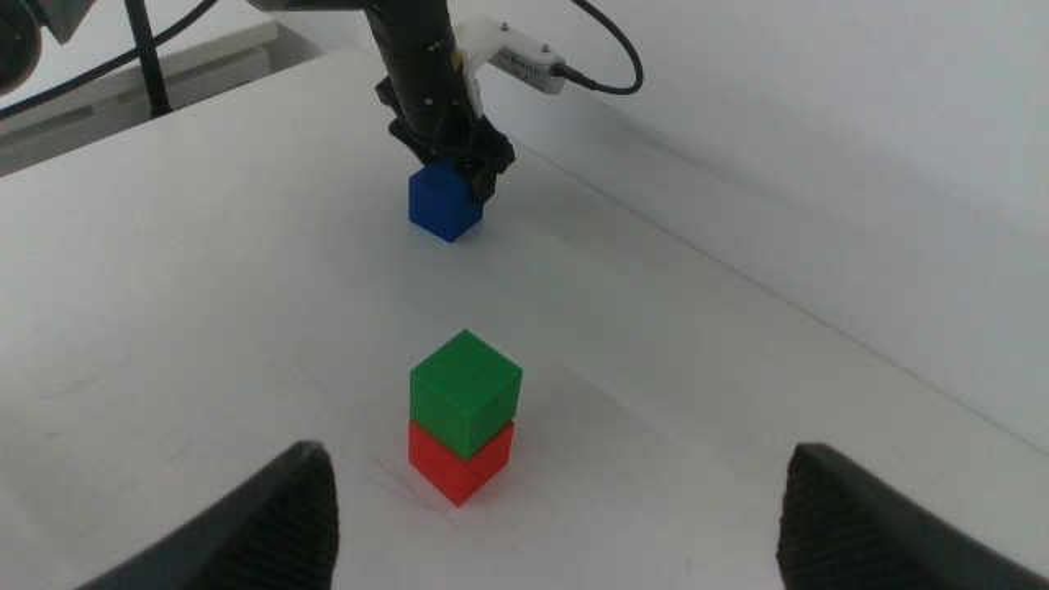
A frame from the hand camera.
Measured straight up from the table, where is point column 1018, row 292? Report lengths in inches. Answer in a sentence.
It's 4.8 in up.
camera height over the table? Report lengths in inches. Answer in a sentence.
The camera is at 18.7 in.
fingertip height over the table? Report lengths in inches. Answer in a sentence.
The drop is 14.6 in.
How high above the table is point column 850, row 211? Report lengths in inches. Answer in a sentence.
It's 4.6 in up.
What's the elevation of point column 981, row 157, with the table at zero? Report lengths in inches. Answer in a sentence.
It's 8.1 in up.
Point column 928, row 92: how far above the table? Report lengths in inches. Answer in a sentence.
Its height is 9.1 in.
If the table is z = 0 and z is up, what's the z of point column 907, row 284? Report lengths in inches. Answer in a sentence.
It's 3.1 in up.
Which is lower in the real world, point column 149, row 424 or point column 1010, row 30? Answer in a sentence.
Point column 149, row 424 is lower.
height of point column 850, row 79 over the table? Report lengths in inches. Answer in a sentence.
Its height is 8.5 in.
